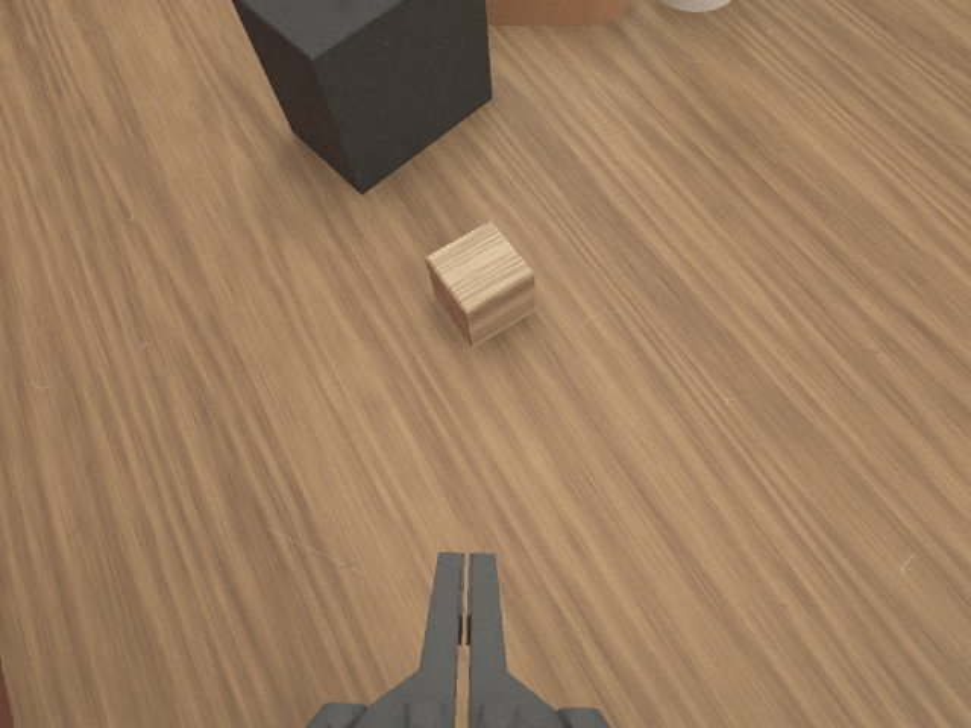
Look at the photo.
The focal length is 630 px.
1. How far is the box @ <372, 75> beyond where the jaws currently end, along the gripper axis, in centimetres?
19.0 centimetres.
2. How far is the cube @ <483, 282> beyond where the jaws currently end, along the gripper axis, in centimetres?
12.8 centimetres.
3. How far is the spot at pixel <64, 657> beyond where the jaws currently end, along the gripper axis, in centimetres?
3.8 centimetres.
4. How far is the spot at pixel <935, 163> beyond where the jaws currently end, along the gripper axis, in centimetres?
20.3 centimetres.
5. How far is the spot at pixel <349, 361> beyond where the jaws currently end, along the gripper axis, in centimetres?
13.3 centimetres.
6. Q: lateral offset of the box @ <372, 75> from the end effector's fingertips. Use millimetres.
Left by 43 millimetres.
